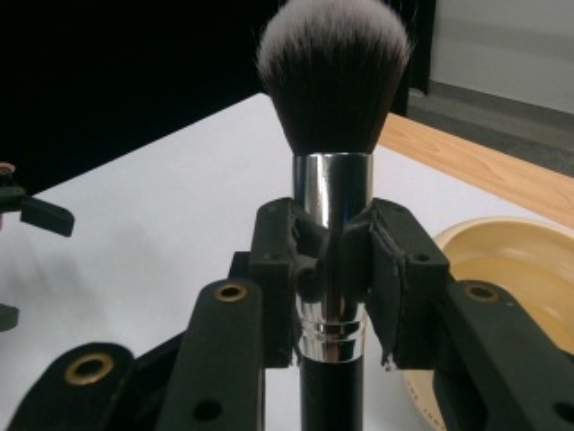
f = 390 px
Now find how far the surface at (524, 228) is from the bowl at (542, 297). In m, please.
roughly 0.045 m

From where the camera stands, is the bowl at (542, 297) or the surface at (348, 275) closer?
I'd say the surface at (348, 275).

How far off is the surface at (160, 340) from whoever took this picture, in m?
I'd say 0.302 m.

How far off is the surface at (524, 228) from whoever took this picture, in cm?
20.4 cm, roughly.

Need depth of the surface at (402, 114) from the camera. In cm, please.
Maybe 139.5 cm.

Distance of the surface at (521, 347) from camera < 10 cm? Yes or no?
yes

